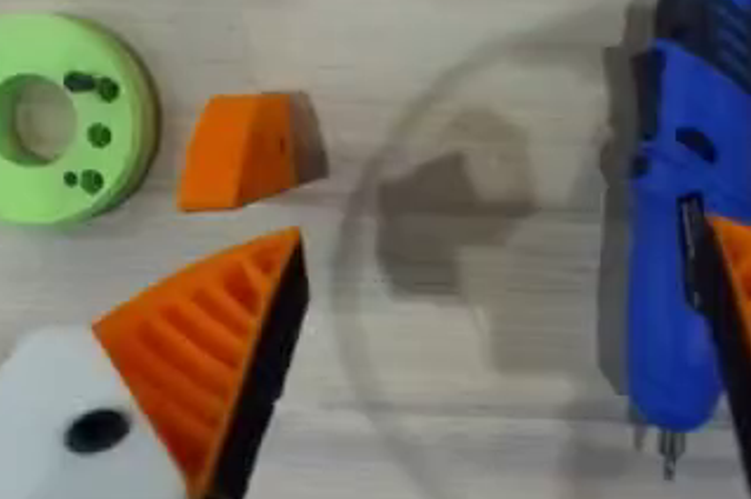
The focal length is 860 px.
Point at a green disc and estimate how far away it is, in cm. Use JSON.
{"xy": [15, 50], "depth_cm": 35.0}
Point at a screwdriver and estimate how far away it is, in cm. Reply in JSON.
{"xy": [700, 67], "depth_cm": 33.0}
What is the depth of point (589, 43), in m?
0.365
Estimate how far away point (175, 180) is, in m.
0.374
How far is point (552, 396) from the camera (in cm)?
38.2
